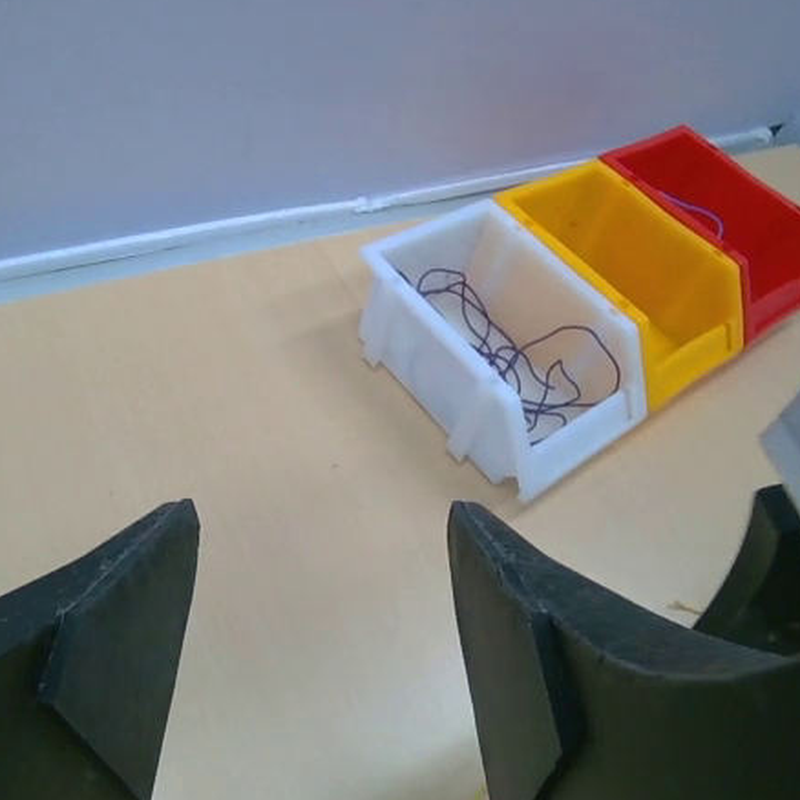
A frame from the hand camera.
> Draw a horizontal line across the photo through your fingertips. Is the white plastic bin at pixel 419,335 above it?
yes
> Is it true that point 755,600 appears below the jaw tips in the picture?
yes
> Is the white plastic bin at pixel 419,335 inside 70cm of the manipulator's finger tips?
yes
